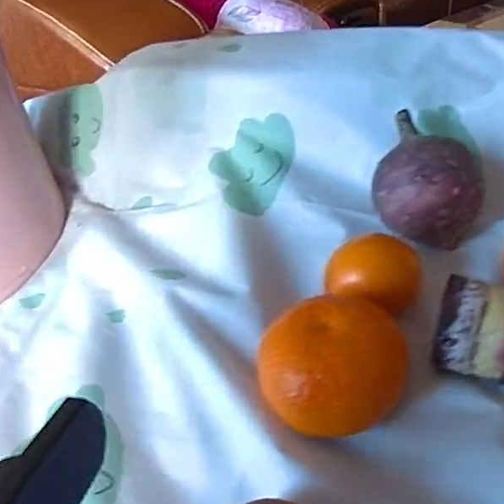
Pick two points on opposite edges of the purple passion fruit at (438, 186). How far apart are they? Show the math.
Real size ≈ 4.8 cm
Edge pixels: (377, 163), (482, 204)
Size in the image = sqrt((482 - 377)^2 + (204 - 163)^2) = 113 px
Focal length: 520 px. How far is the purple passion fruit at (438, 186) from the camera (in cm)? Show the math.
Depth = focal length * real size / size in the image = 520 * 4.8 / 113 = 22.1 cm
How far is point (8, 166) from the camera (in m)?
0.218
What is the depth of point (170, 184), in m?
0.270
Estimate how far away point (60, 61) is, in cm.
96.0
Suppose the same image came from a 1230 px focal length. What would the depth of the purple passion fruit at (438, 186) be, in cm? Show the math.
Depth = focal length * real size / size in the image = 1230 * 4.8 / 113 = 52.2 cm
